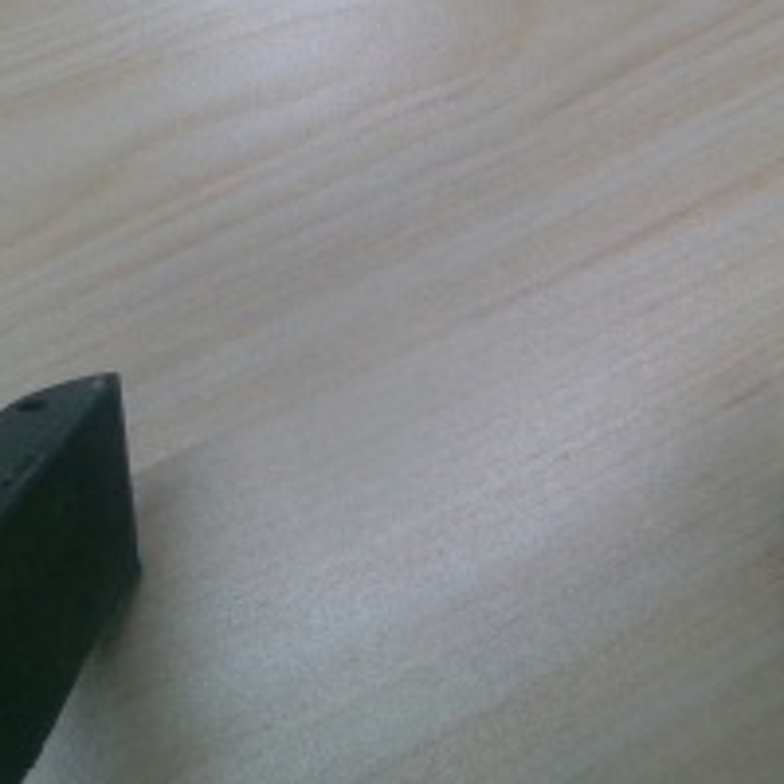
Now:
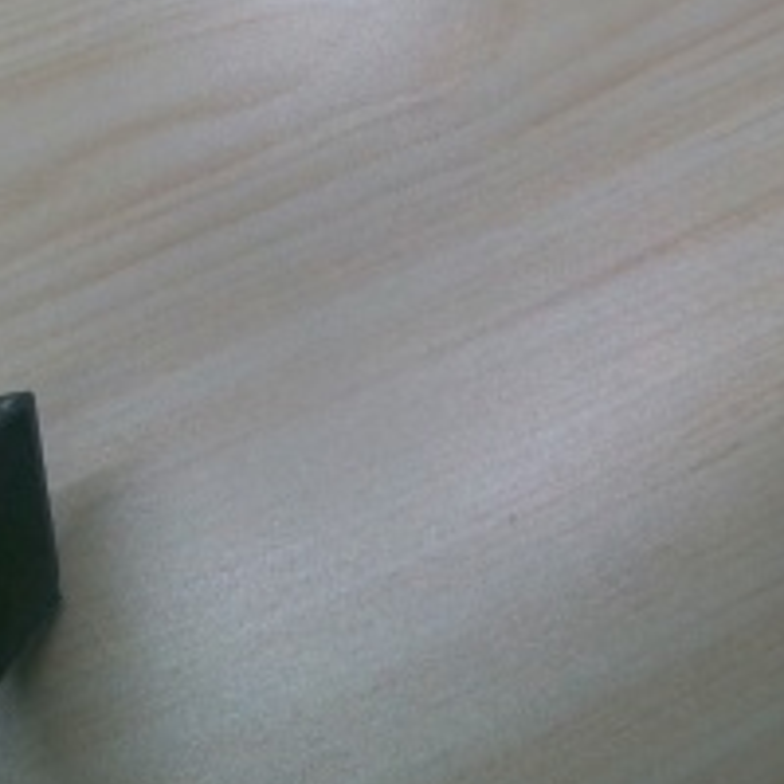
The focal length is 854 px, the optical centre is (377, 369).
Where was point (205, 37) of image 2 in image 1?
[247, 39]
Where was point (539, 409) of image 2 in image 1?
[580, 359]
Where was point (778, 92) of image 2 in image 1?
[777, 73]
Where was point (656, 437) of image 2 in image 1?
[690, 380]
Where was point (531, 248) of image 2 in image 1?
[562, 218]
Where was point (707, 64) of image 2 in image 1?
[711, 50]
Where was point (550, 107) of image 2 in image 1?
[571, 92]
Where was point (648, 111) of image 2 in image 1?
[661, 93]
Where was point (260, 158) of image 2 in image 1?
[307, 146]
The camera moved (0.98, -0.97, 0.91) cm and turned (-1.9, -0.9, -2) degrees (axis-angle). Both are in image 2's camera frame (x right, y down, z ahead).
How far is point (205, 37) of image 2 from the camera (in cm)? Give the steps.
In image 1: (247, 39)
Lens distortion: small
With the camera's turn undone = (247, 39) rotated by (1.9, 0.9, 2) degrees = (271, 3)
Shift in x = 271 - 205 = 66 px
Pixels from centre = 271 - 377 = -106 px
Depth = (focal length * move right - pixels from centre * move ahead) / shift = (854 * 0.98 - (-106) * 0.91) / 66 = (836.92 - (-96.46)) / 66 = 933.38 / 66 = 14.1 cm
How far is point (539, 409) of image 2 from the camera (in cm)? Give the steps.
In image 1: (580, 359)
Lens distortion: small
With the camera's turn undone = (580, 359) rotated by (1.9, 0.9, 2) degrees = (595, 338)
Shift in y = 338 - 409 = -71 px
Pixels from centre = 338 - 369 = -31 px
Depth = (focal length * move down - pixels from centre * move ahead) / shift = (854 * (-0.97) - (-31) * 0.91) / (-71) = (-828.38 - (-28.21)) / (-71) = -800.17 / (-71) = 11.3 cm
